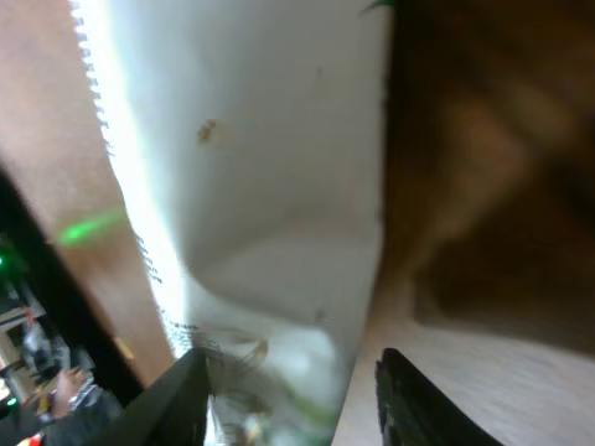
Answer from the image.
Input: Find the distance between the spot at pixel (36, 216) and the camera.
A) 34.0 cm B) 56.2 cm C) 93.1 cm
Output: A) 34.0 cm
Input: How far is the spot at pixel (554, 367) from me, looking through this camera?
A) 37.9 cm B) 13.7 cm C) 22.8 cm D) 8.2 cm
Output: D) 8.2 cm
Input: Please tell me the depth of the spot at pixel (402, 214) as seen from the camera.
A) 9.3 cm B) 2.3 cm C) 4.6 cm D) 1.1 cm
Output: A) 9.3 cm
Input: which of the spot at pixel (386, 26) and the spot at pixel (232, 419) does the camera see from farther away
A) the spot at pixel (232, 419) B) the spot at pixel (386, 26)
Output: A) the spot at pixel (232, 419)
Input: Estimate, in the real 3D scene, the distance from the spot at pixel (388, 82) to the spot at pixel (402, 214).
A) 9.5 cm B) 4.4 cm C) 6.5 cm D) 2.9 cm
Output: D) 2.9 cm
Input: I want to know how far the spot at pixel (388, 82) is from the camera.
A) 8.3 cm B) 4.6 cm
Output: A) 8.3 cm
